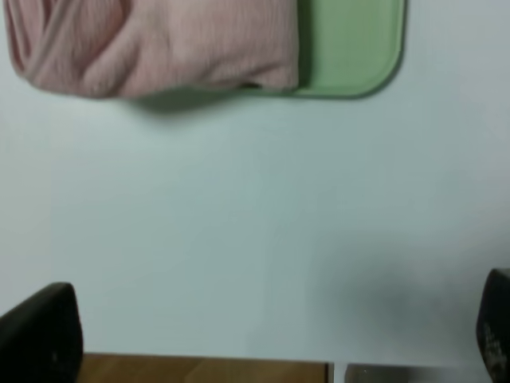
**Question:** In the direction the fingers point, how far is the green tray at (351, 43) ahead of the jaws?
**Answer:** 25.4 cm.

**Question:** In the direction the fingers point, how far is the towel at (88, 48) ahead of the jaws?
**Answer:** 19.2 cm.

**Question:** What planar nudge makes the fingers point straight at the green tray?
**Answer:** Right 6.3 cm, then up 4.0 cm.

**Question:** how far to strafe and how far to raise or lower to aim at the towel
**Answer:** Left 10.2 cm, then up 4.3 cm.

